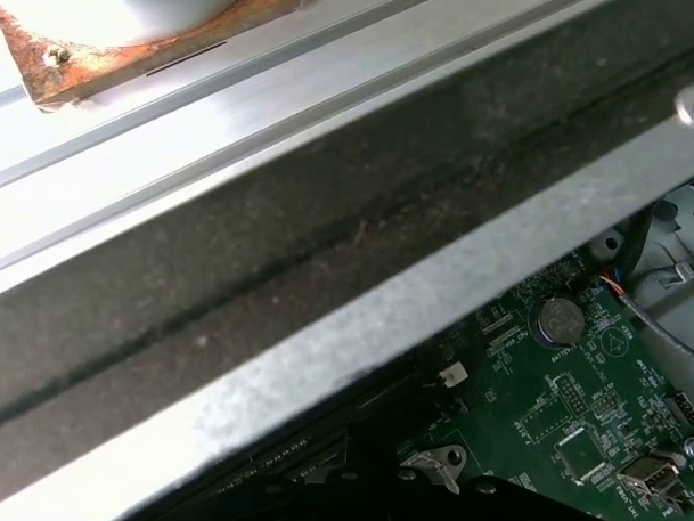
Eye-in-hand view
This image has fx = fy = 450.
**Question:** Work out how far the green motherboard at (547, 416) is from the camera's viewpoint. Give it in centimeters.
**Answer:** 18.1

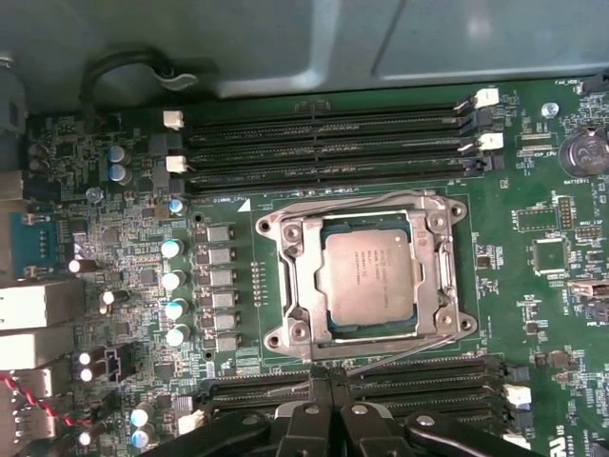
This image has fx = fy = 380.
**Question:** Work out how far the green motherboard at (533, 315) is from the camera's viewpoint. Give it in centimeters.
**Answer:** 18.4

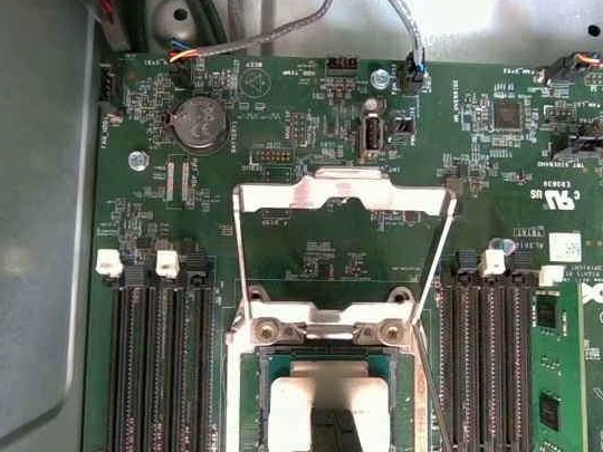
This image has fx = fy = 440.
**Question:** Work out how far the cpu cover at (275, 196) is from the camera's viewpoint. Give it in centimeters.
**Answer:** 11.9

